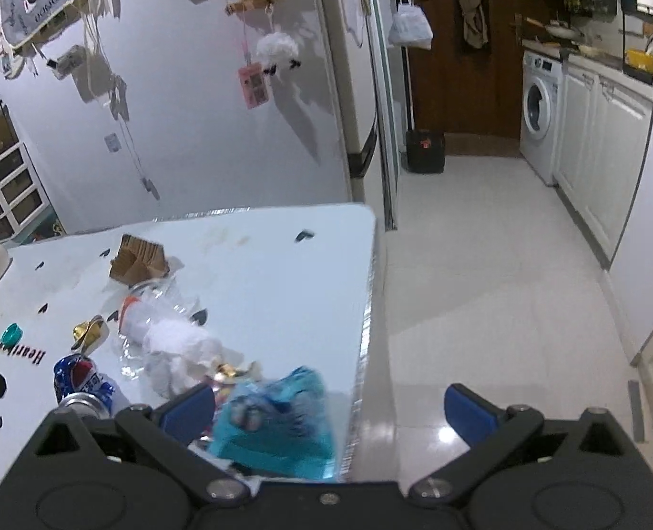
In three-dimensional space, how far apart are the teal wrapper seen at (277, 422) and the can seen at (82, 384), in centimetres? Around 25.1 cm, point to point.
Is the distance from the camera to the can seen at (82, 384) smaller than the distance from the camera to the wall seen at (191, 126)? Yes.
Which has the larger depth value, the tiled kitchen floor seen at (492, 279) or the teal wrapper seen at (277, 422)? Probably the tiled kitchen floor.
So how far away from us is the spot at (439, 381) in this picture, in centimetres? Around 109.5 cm.
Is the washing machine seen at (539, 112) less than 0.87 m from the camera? No.
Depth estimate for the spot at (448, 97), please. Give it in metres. 2.478 m from the camera.
